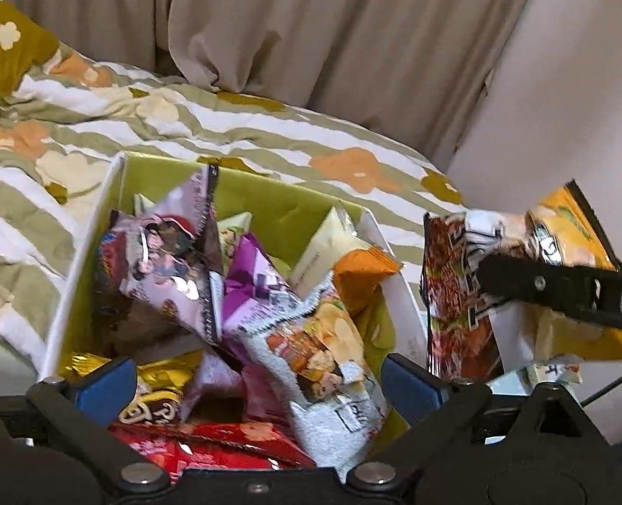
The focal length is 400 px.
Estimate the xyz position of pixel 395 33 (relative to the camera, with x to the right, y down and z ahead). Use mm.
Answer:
(329, -793, 1258)

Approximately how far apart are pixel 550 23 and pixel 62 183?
1.615 meters

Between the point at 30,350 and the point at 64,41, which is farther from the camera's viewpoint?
the point at 64,41

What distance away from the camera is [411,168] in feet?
4.123

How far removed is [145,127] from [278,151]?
35.1cm

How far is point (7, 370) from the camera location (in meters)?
0.424

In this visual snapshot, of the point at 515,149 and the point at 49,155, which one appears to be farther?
the point at 515,149

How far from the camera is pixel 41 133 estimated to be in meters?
0.719

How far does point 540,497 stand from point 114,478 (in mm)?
72

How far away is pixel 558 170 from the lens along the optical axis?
1.085 meters

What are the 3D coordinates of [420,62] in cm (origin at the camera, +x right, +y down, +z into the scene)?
(43.2, -71.8, 133.5)

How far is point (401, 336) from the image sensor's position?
0.307 m

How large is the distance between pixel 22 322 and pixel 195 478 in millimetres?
526

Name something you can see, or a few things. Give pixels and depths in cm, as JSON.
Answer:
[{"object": "grey chip bag", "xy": [320, 357], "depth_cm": 21.5}, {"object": "green box", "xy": [299, 214], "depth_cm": 37.8}]

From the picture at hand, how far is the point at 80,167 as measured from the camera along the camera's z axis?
67.9cm

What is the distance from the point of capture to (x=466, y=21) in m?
1.226

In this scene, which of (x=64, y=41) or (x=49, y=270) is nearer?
(x=49, y=270)

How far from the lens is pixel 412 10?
1194mm
